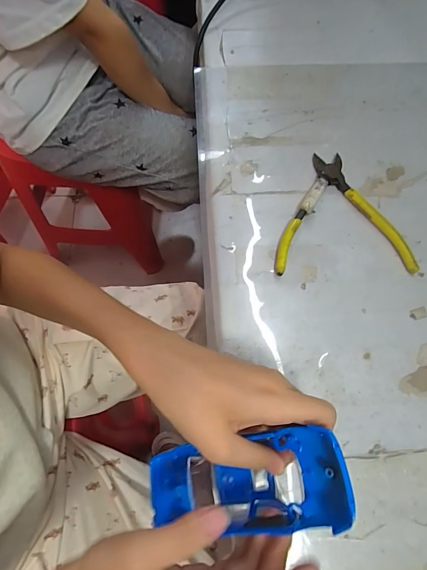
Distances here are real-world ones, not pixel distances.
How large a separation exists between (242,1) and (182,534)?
1.952ft

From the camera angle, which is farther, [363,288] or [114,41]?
[114,41]

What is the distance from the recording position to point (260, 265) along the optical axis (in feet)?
1.036

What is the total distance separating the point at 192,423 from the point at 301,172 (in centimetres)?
27.6

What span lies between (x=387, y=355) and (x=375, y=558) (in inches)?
5.96

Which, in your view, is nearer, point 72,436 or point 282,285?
point 282,285

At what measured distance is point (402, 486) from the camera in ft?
0.839

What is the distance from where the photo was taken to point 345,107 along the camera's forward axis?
14.98 inches

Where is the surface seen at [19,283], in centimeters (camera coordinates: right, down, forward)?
(-17.3, -0.1, 29.1)

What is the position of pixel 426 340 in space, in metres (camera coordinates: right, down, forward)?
(0.193, 0.050, 0.294)

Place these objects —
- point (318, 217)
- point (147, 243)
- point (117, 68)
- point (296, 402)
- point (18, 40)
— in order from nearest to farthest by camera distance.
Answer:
point (296, 402), point (318, 217), point (18, 40), point (117, 68), point (147, 243)

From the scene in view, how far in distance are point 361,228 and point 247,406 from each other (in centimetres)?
23.0

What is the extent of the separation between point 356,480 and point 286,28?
0.515m

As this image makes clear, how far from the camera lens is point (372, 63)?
405 mm

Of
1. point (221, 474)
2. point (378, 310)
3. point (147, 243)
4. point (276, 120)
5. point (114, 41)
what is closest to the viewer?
point (221, 474)

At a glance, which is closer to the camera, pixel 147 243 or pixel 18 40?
pixel 18 40

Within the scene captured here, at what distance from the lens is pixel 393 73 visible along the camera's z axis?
0.398 meters

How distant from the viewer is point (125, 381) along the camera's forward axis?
0.490 metres

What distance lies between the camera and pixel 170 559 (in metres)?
0.167

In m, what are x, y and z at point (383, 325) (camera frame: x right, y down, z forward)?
(0.157, 0.037, 0.299)

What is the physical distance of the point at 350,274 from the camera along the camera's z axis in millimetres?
314

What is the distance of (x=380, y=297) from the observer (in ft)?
1.008

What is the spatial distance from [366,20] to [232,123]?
25.4cm
